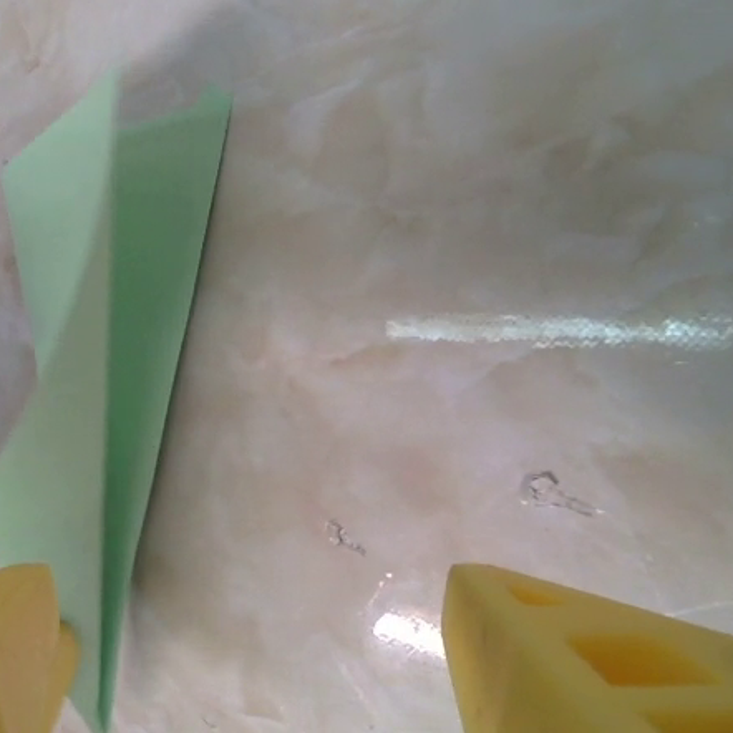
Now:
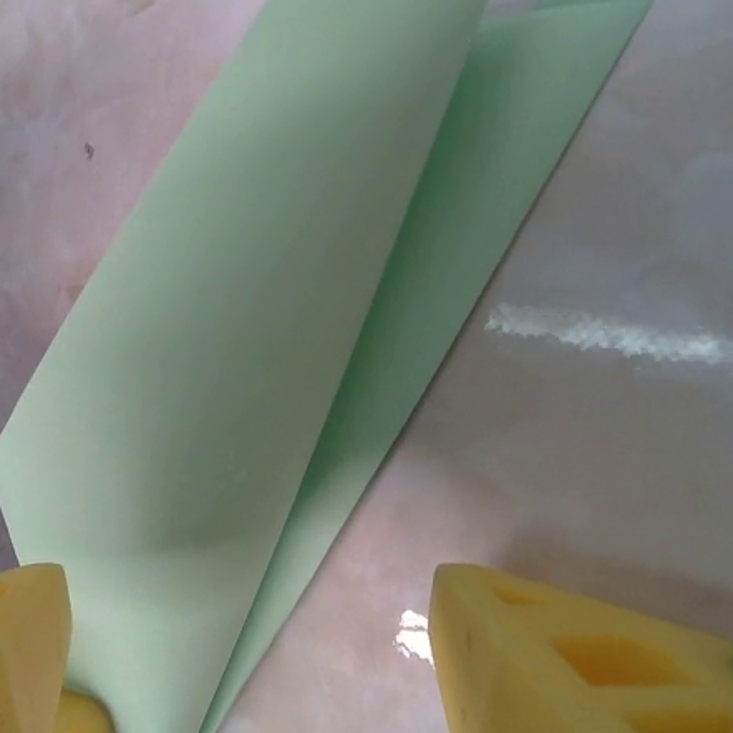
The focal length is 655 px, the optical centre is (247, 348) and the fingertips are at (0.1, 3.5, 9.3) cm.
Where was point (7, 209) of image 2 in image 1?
out of view
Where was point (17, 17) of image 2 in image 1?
out of view
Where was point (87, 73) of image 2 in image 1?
[0, 115]
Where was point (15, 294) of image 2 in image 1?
out of view
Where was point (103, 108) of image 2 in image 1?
[14, 135]
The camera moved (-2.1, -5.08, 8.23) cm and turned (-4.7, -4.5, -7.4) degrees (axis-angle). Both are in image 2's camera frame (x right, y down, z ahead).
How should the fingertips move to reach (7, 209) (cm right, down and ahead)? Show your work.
Match in image 1: out of view, so can't triangulate
Depth by eye: about 20.7 cm
Right of the camera = (x - centre x) * depth / focal length = (7 - 247) * 20.7 / 655 = -7.6 cm
Down from the camera = (y - centre y) * depth / focal length = (209 - 348) * 20.7 / 655 = -4.4 cm
From the fingertips = (right, down, depth) - fingertips = (-7.6, -4.4, 20.7) - (0.1, 3.5, 9.3) = (-7.7, -7.9, 11.4) cm
Between the fingers? no
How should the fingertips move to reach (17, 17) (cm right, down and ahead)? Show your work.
Match in image 1: out of view, so can't triangulate
Depth by eye: about 20.0 cm
Right of the camera: about -7.1 cm
Down from the camera: about -10.3 cm
From the fingertips = (right, down, depth) - fingertips = (-7.1, -10.3, 20.0) - (0.1, 3.5, 9.3) = (-7.2, -13.8, 10.7) cm
Between the fingers? no
